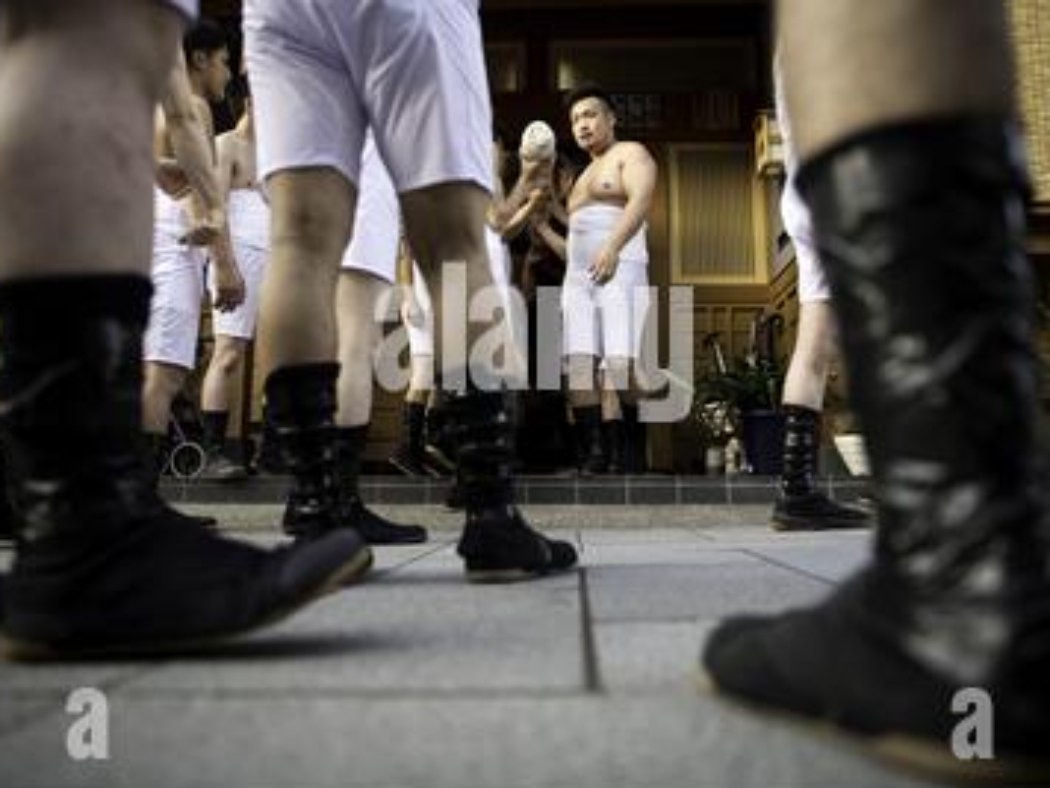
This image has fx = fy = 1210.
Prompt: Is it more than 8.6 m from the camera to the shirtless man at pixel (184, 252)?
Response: no

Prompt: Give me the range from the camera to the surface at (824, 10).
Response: Roughly 1.07 m.

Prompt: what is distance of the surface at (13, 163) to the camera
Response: The surface at (13, 163) sits about 1.26 m away.

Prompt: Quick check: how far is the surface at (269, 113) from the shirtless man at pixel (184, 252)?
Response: Around 2.45 m, point to point.

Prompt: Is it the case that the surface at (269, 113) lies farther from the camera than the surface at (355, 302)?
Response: no

